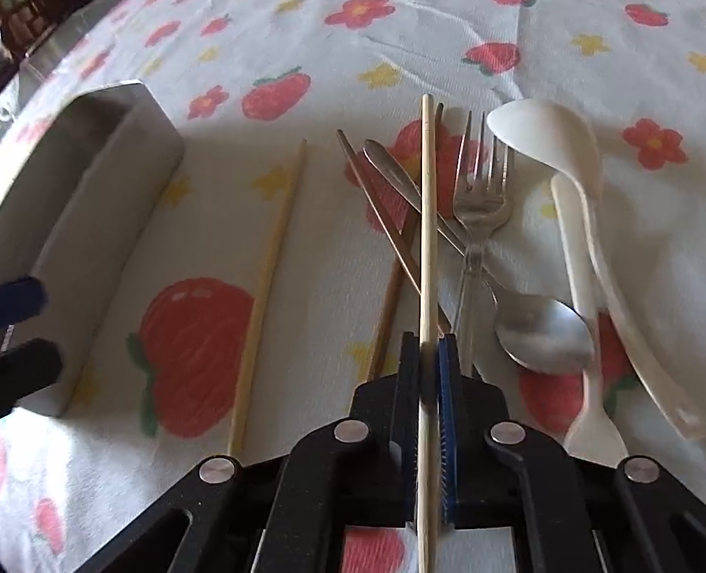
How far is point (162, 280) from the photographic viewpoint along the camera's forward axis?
8.61 inches

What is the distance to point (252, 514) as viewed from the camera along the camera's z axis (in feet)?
0.245

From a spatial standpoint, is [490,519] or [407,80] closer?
[490,519]

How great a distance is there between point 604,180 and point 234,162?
20.3cm

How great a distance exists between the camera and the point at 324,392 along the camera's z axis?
166 mm

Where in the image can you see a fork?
(482, 197)

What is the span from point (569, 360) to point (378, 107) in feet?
0.559

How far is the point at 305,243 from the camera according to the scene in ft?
0.657

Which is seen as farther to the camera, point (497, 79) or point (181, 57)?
point (181, 57)

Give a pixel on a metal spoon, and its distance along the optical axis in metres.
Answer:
(542, 333), 0.143 metres

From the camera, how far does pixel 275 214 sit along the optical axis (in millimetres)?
214

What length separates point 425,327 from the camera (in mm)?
126

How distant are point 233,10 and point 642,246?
1.386 feet

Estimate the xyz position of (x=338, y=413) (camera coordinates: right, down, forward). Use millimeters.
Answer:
(-7, 49, 161)

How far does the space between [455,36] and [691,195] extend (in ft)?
0.592

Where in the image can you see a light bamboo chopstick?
[427,218]

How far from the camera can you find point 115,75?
38.4cm

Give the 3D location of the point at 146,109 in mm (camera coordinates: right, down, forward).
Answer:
(-129, -101, 223)

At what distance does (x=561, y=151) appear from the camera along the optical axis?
149mm

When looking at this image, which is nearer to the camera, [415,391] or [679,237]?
[415,391]
